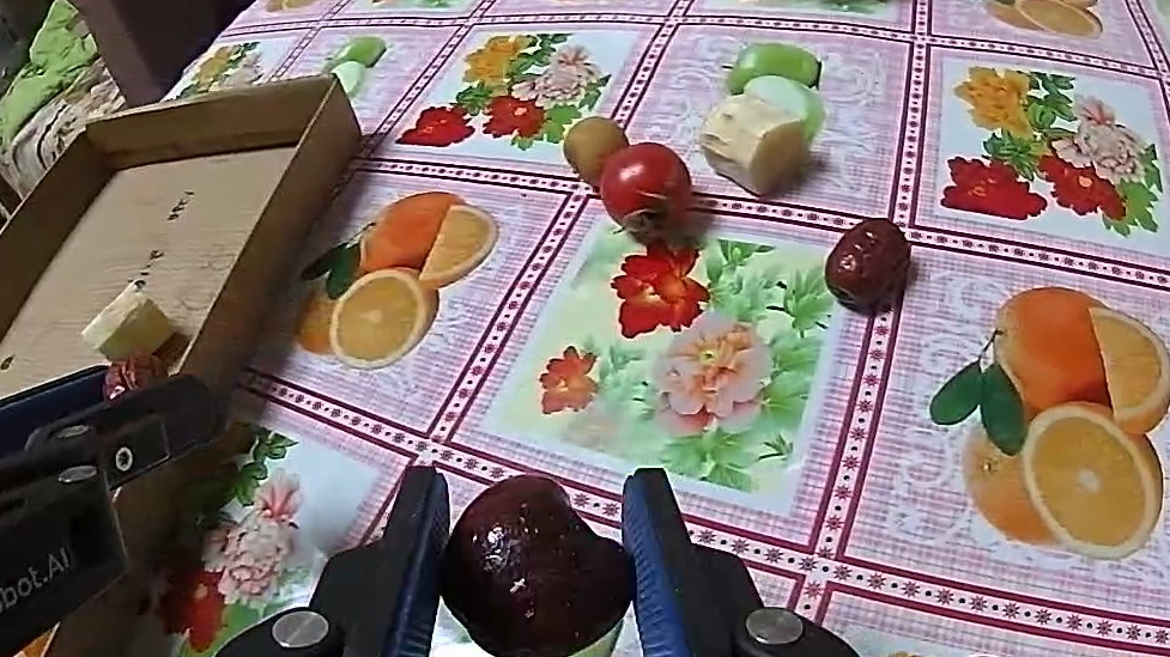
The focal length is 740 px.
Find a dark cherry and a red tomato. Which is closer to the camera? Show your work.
Dark cherry: pixel (533, 581), depth ≈ 10.4 cm
Red tomato: pixel (646, 181), depth ≈ 24.6 cm
Comparison: 10.4 < 24.6
Closer to the camera: dark cherry
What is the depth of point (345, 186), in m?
0.340
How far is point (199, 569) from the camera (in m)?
0.221
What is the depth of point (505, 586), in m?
0.104
